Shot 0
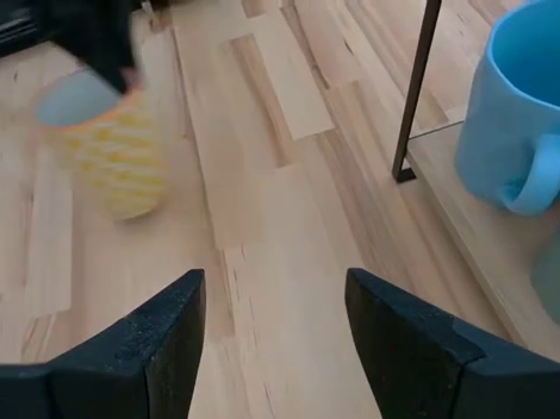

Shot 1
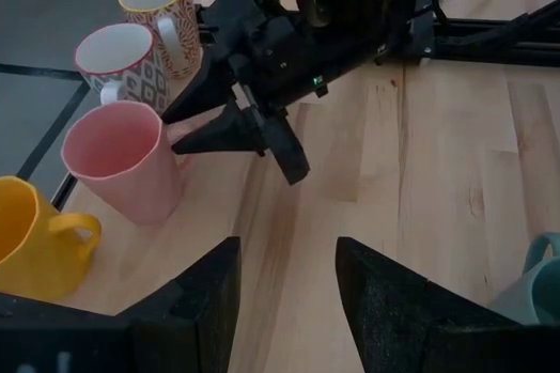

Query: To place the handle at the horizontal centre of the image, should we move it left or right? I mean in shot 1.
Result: right
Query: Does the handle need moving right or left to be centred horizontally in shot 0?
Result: left
